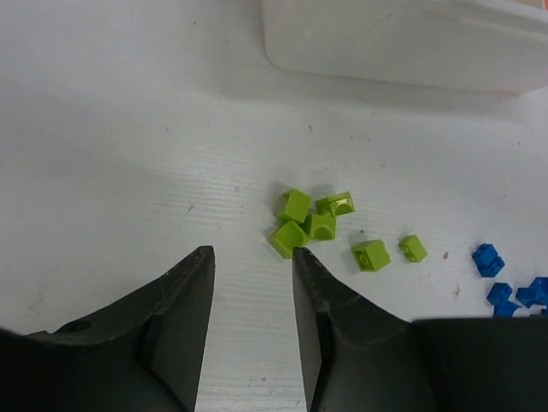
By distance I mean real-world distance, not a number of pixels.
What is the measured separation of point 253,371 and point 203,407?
31mm

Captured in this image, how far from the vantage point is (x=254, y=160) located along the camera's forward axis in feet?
0.756

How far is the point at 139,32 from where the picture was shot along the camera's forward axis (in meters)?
0.217

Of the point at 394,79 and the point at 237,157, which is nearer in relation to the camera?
the point at 237,157

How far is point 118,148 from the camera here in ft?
0.668

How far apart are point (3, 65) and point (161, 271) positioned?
0.418ft

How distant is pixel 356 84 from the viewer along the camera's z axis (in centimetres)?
26.7

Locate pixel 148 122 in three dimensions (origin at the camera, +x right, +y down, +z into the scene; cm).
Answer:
(-6.8, -4.5, 21.1)

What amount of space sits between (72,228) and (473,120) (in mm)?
291

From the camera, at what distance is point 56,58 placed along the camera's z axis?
0.199 meters

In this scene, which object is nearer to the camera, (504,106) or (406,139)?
(406,139)

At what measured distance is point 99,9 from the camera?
21.1 cm

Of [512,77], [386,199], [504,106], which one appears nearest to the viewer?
[386,199]

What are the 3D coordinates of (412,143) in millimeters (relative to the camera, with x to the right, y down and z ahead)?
(98, -44, 277)

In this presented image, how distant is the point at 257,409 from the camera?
0.688 ft

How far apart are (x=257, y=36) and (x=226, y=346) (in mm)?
186

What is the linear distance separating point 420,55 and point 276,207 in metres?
0.125

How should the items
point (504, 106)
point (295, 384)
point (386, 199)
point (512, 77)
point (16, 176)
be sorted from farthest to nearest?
point (504, 106) > point (512, 77) > point (386, 199) > point (295, 384) > point (16, 176)

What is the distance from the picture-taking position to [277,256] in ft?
0.746

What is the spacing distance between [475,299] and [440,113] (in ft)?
0.454

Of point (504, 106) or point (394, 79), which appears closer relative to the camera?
point (394, 79)

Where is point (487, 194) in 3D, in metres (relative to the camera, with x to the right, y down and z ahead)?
(0.165, -0.009, 0.298)

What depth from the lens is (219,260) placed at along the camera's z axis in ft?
0.703
